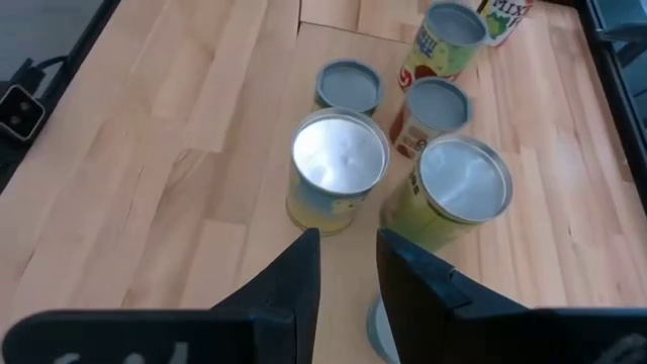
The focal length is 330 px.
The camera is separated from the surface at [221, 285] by 313 millimeters.
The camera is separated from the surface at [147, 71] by 408 millimeters.
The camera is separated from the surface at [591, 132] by 461 millimeters.
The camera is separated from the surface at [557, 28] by 554 millimeters.
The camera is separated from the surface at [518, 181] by 409 millimeters.
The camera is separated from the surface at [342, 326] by 268 millimeters.
